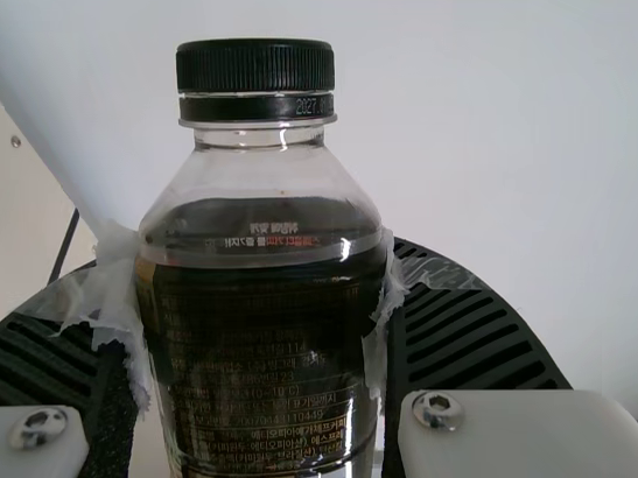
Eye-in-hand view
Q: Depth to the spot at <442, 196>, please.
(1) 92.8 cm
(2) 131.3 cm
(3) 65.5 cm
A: 3
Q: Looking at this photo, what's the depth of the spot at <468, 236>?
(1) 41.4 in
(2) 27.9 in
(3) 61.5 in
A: 2
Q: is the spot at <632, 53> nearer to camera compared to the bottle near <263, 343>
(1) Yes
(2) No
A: 2
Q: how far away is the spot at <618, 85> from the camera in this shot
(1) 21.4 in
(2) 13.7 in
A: 1
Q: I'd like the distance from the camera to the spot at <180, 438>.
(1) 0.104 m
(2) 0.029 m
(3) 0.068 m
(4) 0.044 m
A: 1
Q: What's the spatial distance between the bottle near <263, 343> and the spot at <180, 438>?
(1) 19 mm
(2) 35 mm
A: 2
